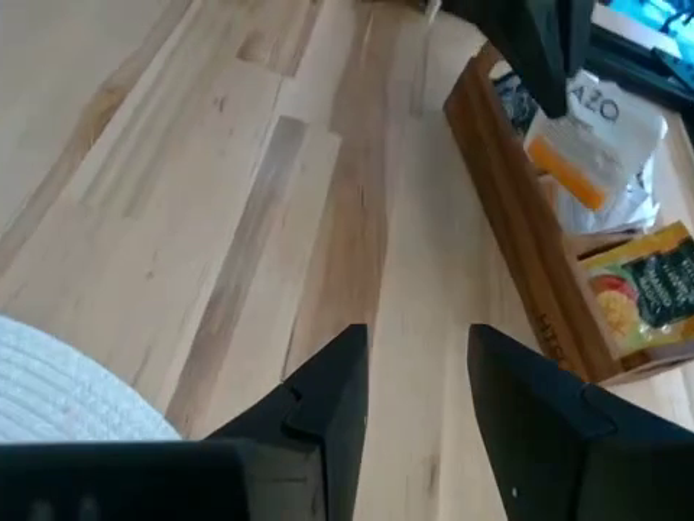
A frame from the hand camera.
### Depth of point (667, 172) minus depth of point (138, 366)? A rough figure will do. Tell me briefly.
Point (667, 172) is more remote from the camera than point (138, 366) by 21cm.

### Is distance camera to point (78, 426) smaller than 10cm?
nope

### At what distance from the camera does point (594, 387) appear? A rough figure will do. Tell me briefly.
Point (594, 387) lies at roughly 7cm from the camera.

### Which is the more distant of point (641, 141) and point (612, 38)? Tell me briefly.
Depth comparison of point (641, 141) and point (612, 38): the farther is point (612, 38).

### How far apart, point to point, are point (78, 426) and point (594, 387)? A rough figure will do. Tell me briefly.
Taking depth into account, point (78, 426) and point (594, 387) are 20cm apart.

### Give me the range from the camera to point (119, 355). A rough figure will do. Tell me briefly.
Measured from the camera, point (119, 355) is 22cm away.

